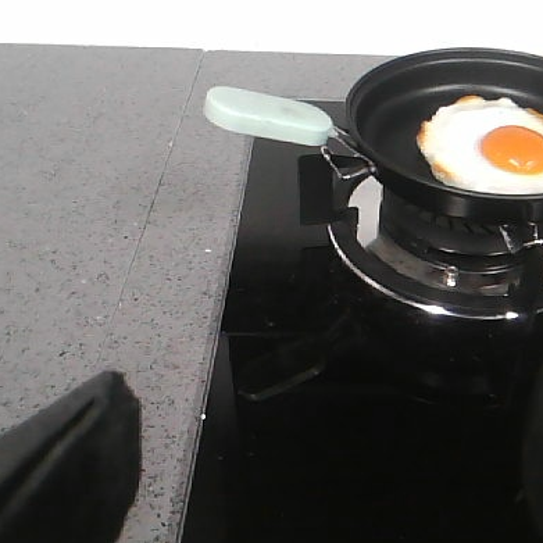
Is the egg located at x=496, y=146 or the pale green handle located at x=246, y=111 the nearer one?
the pale green handle
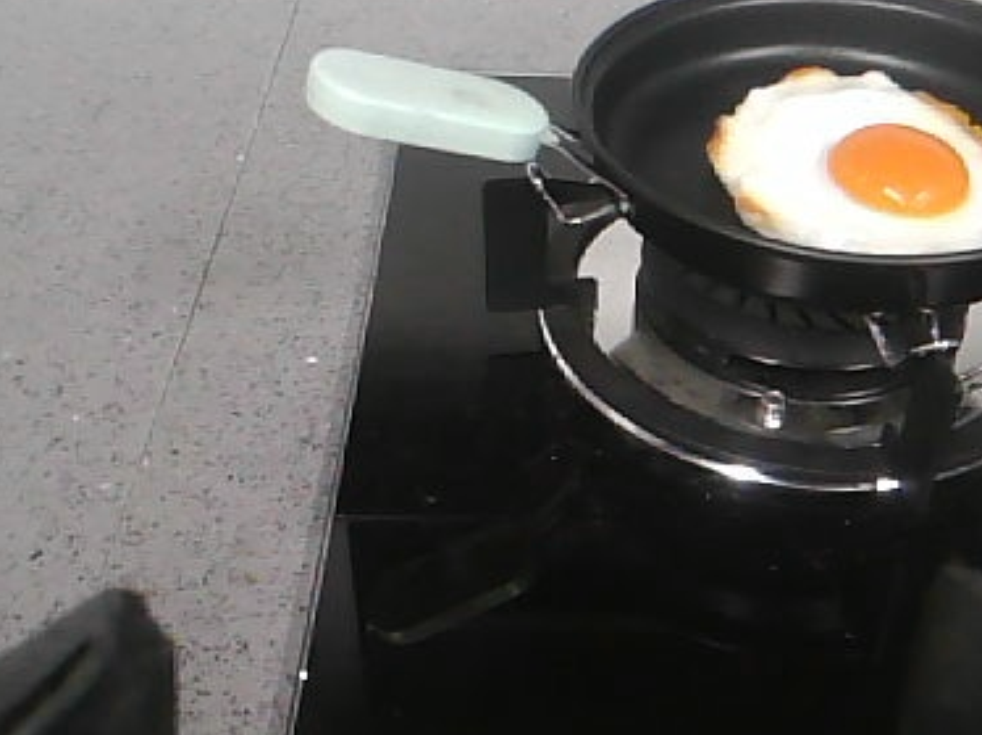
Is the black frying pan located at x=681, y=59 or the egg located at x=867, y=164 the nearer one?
the egg
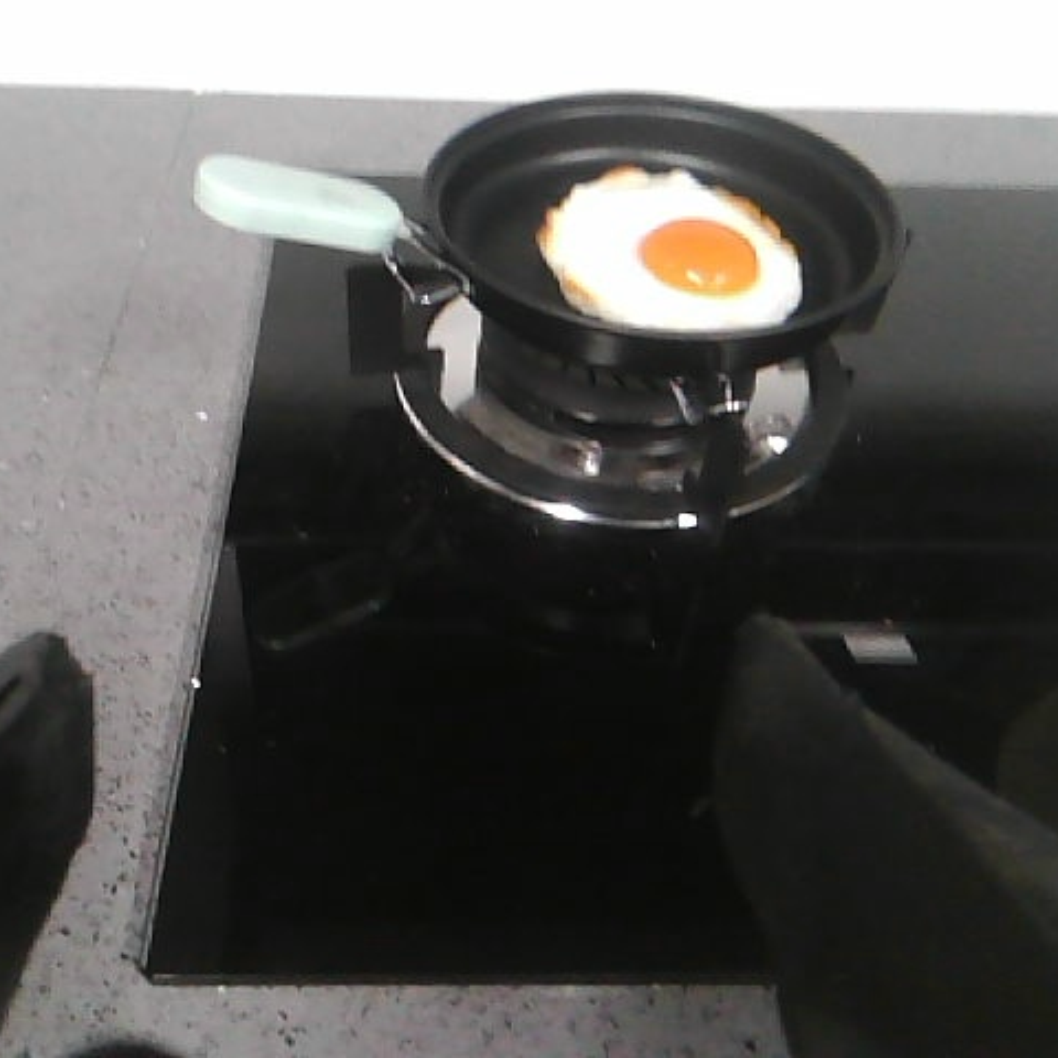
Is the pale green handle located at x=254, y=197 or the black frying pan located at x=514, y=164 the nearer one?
the pale green handle
